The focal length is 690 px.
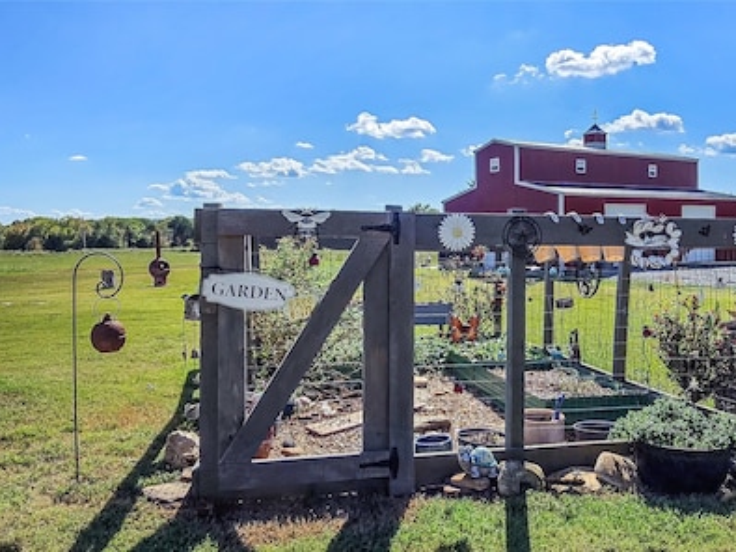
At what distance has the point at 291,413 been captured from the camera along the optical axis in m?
6.70

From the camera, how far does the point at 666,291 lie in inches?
535

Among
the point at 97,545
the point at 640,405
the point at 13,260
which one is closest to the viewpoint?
the point at 97,545

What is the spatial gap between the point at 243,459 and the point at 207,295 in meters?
1.08

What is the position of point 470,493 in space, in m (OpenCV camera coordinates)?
(0.70, 1.48, 4.63)

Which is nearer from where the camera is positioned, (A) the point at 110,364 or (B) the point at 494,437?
(B) the point at 494,437

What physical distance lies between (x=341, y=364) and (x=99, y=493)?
287 centimetres

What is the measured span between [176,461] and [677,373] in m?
4.46

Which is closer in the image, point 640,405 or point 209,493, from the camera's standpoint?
point 209,493

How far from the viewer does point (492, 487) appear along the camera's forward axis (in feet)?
15.3

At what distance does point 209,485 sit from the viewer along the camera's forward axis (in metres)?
4.49

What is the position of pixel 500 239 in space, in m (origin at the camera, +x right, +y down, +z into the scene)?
(0.94, -0.26, 4.79)

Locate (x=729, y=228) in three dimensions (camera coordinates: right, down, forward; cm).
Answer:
(283, -37, 519)

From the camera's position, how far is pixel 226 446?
457 centimetres

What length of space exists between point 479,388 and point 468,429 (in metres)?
2.18

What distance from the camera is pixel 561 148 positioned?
2877cm

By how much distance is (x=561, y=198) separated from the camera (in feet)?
84.9

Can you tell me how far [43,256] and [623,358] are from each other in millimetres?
31690

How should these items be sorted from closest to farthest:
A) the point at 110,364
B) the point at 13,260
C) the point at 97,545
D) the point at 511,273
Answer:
1. the point at 97,545
2. the point at 511,273
3. the point at 110,364
4. the point at 13,260

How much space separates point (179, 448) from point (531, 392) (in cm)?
331

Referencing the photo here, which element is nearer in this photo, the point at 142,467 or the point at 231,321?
the point at 231,321

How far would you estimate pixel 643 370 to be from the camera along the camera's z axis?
8.09 m

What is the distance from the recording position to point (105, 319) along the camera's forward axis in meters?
5.35
